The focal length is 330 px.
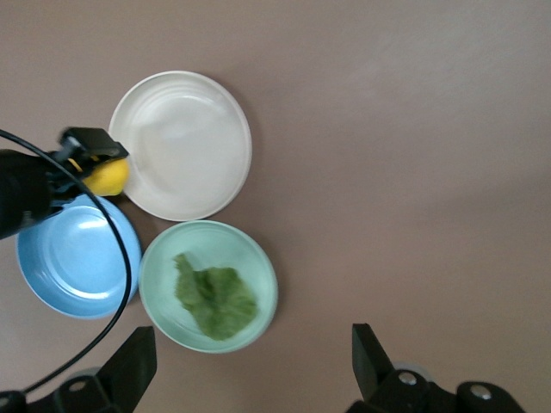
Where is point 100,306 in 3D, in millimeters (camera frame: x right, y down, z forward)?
(-271, 152, 506)

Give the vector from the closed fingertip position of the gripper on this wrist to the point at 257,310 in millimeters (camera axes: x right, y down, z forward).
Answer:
(-17, 85, 307)

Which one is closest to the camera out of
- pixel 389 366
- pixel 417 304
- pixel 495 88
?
pixel 389 366

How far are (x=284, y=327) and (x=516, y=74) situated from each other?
1.475 ft

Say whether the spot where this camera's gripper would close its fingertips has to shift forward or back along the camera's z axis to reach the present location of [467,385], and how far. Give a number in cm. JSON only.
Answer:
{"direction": "back", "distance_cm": 6.5}

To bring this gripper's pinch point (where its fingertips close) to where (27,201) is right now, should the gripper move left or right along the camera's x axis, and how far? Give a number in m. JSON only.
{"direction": "left", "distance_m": 0.200}

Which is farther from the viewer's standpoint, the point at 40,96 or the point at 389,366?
the point at 40,96

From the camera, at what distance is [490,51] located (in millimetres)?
400

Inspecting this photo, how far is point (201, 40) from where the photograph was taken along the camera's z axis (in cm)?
44.3

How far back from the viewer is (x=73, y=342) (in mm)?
547

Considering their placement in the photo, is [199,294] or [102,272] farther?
[102,272]

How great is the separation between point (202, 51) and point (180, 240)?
0.857 feet

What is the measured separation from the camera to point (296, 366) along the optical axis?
49.9 centimetres

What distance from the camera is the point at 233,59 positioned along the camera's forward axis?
17.40 inches

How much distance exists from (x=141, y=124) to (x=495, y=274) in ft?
1.717

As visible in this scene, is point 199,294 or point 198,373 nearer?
point 199,294

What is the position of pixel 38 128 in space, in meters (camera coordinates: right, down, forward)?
(-0.358, -0.119, 0.494)

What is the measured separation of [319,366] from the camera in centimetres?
49.4

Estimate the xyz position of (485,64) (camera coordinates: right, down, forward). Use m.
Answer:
(0.254, -0.176, 0.403)

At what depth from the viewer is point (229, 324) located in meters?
0.476

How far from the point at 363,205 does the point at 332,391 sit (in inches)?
11.22

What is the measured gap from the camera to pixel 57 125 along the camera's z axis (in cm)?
48.9

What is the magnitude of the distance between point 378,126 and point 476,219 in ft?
0.585

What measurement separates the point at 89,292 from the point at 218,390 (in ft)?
0.830

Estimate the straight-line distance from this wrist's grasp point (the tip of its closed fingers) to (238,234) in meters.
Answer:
0.293

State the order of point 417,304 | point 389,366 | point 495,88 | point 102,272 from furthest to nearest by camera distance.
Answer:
1. point 102,272
2. point 417,304
3. point 495,88
4. point 389,366

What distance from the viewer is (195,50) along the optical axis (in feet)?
1.464
